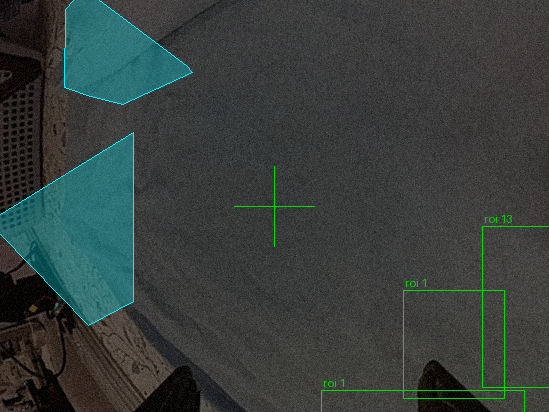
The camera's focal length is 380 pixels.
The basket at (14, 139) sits 45.0 cm from the camera.
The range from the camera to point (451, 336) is 14.1 cm.
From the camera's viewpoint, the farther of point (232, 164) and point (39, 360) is point (39, 360).
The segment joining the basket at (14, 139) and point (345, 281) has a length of 51.0 cm.
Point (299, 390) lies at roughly 20.9 cm from the camera.
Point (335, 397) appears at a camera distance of 19.2 cm.
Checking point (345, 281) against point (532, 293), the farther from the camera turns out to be point (345, 281).
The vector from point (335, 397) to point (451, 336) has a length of 8.3 cm.
